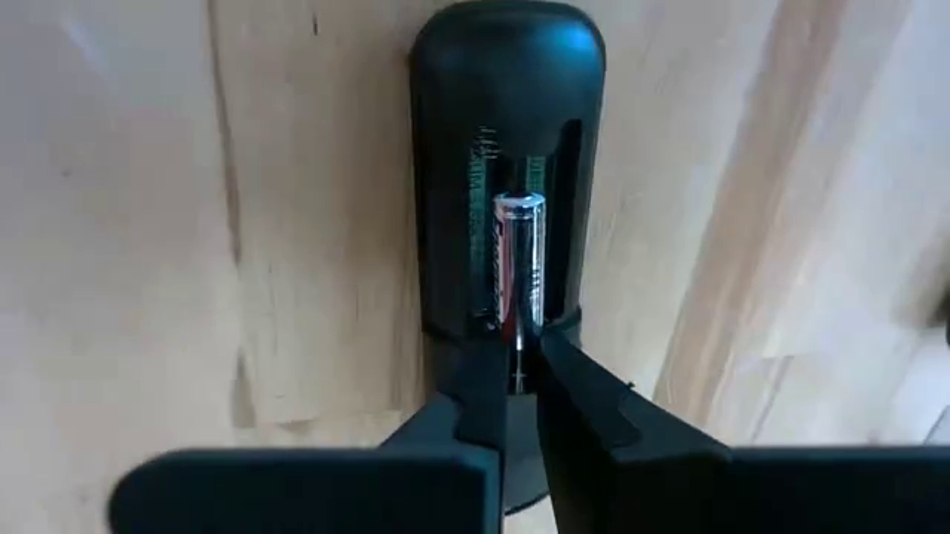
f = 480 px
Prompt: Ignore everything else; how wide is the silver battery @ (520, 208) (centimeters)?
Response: approx. 1.0 cm

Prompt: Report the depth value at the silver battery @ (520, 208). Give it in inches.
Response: approx. 3.7 in

